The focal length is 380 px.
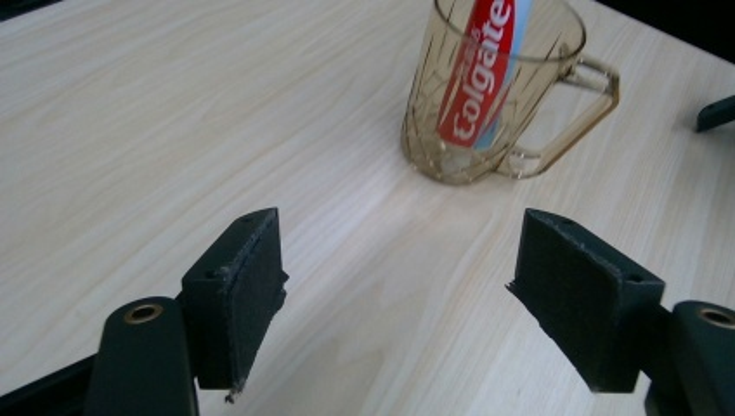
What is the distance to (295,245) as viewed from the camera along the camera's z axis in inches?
8.41

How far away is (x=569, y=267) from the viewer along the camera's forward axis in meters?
0.081

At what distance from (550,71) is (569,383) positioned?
0.159 m

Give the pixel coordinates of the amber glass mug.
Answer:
[484,104]

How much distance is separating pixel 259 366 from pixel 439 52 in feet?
0.595

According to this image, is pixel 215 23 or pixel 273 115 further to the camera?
pixel 215 23

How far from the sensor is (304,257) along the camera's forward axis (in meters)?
0.210

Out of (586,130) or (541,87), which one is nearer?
(541,87)

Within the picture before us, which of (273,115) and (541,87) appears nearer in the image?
(541,87)

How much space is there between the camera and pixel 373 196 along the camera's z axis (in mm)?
238

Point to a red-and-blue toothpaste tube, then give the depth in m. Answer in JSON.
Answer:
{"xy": [481, 70], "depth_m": 0.187}

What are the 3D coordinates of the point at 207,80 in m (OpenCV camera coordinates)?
(-0.118, -0.094, 0.275)

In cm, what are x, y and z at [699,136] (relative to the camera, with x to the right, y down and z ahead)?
(28.2, -6.1, 31.7)

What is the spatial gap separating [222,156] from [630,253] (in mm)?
270

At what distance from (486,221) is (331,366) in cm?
12.9

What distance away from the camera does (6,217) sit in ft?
0.657

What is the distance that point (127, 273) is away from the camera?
0.633 feet

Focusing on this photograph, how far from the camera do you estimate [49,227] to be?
7.90 inches

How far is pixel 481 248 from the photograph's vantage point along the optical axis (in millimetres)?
228
